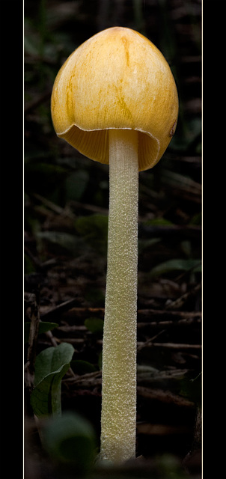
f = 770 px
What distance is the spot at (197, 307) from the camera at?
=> 5.4 in
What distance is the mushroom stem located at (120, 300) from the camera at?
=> 5.0 in
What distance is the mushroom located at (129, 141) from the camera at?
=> 5.0 in
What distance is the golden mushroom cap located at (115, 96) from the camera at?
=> 4.6 in
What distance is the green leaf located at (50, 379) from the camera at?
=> 5.1 in
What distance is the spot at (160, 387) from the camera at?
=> 5.3 in
